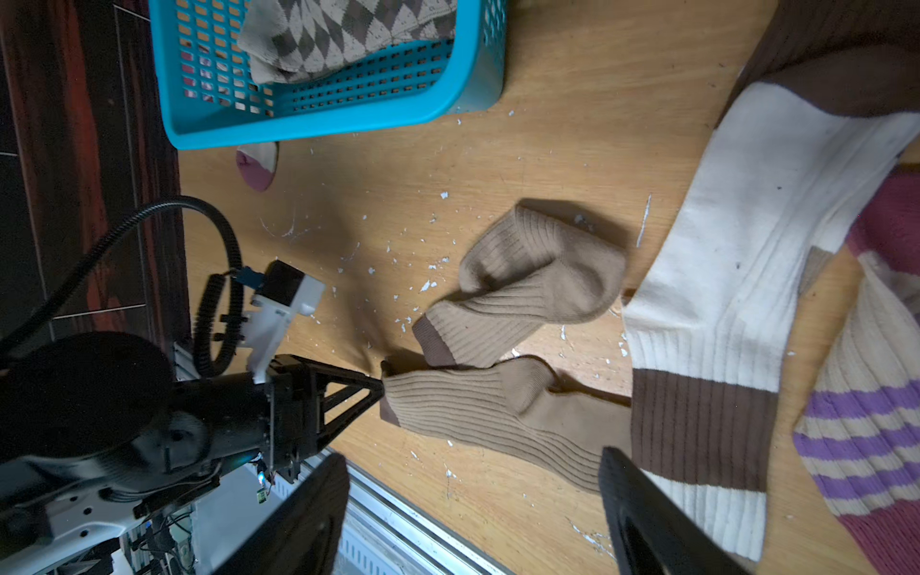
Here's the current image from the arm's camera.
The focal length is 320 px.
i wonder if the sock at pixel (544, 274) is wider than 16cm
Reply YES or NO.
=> NO
